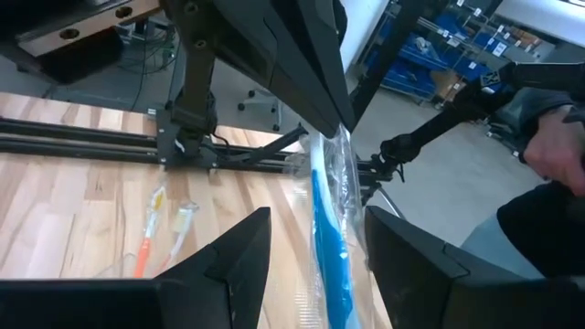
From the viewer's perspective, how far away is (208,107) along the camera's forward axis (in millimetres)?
571

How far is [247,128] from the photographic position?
8.110ft

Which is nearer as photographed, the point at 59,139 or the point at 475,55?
the point at 59,139

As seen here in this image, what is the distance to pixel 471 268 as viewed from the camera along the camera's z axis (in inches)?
2.44

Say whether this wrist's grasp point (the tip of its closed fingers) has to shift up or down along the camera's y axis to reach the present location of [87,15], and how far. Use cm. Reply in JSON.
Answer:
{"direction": "up", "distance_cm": 7.1}

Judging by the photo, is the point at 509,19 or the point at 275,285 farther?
the point at 509,19

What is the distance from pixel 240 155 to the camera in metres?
0.70

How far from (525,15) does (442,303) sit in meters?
6.62

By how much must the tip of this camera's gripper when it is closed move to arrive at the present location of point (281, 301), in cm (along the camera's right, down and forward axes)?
(-3.2, 20.2, 37.8)

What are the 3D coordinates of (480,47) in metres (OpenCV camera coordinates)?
(3.160, -2.043, 4.978)

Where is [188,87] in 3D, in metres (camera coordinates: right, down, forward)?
(-0.186, -0.141, 0.521)

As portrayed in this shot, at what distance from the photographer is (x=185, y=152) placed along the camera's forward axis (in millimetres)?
629

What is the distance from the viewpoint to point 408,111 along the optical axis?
479.1 centimetres

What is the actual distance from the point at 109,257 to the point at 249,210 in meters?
0.26

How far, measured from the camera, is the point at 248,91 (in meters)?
3.04

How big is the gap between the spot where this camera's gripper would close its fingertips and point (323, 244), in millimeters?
11

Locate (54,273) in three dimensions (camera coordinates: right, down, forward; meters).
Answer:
(-0.318, 0.141, 0.388)

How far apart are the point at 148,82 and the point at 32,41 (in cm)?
245.0

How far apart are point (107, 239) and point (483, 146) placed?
18.712ft

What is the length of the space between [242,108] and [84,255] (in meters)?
2.38

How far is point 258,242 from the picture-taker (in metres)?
0.08

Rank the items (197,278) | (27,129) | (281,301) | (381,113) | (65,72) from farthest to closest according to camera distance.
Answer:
(381,113) > (27,129) > (281,301) > (65,72) > (197,278)

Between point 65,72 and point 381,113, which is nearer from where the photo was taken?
point 65,72

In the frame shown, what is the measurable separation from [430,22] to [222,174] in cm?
503.9

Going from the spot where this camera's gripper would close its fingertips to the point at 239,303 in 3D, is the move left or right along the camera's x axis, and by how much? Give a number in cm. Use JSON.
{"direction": "left", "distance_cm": 2.2}

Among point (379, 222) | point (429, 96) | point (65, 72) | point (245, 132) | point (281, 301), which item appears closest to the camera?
point (379, 222)

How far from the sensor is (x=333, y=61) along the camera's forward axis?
0.11 m
